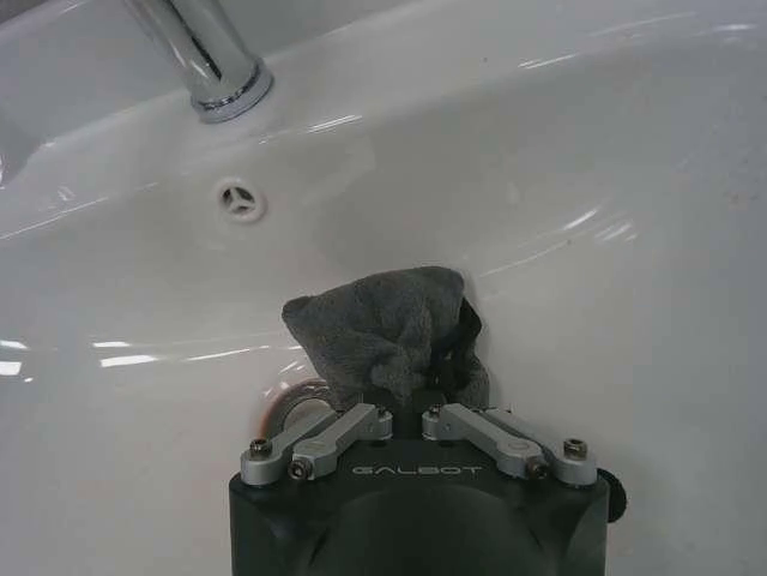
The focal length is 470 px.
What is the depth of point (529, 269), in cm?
25.2
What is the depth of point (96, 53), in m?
0.284
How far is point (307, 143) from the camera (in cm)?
22.7
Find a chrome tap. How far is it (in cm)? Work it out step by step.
Position in the image: (201, 54)
Endpoints: (177, 61), (232, 24)
Apparent size = √((232 − 177)² + (61 − 24)²) = 66 px
Actual size ≈ 3.4 cm
Distance from the camera = focal length × actual size ÷ apparent size = 470 × 3.4 ÷ 66 = 24.2 cm
